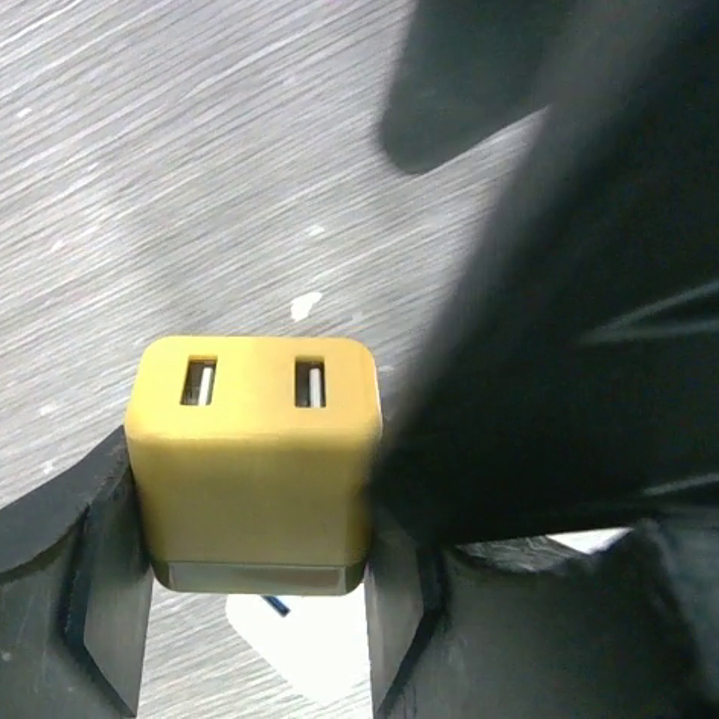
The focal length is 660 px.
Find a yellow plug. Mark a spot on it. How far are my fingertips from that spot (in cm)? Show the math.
Where the fingertips would meet: pixel (253, 436), depth ≈ 14.9 cm
Yellow plug: pixel (253, 415), depth ≈ 9.9 cm
Ahead = object depth - fingertip depth = 9.9 - 14.9 = -5.0 cm
Right of the fingertips ≈ 0.1 cm
Down from the fingertips ≈ -0.9 cm
Total distance = sqrt(ahead^2 + right^2 + down^2) = sqrt((-5.0)^2 + 0.1^2 + (-0.9)^2) = 5.1 cm
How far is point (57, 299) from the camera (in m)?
0.251
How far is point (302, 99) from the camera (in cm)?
23.8
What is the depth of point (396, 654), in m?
0.096
